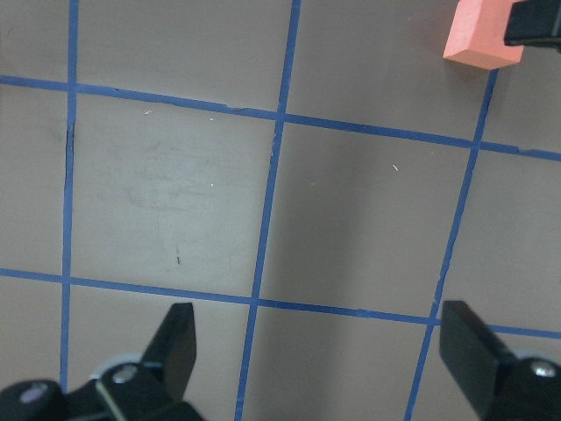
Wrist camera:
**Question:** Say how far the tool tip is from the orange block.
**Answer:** approx. 37.5 centimeters

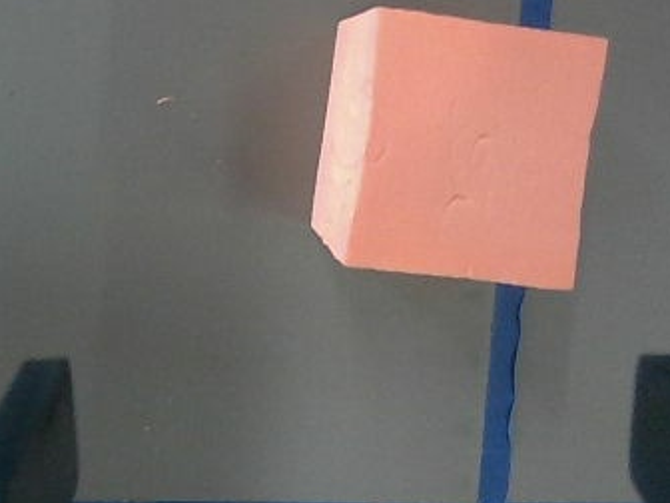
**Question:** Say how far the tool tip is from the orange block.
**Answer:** approx. 8.6 centimeters

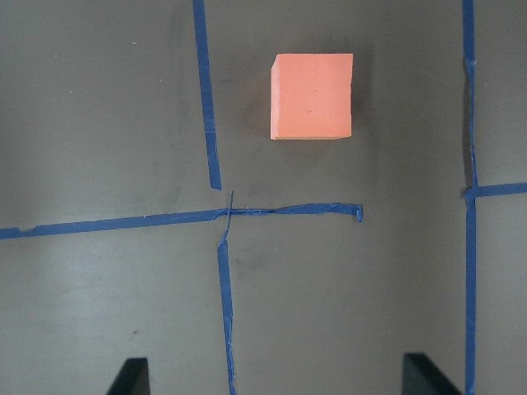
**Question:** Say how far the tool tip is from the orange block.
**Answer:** approx. 22.1 centimeters

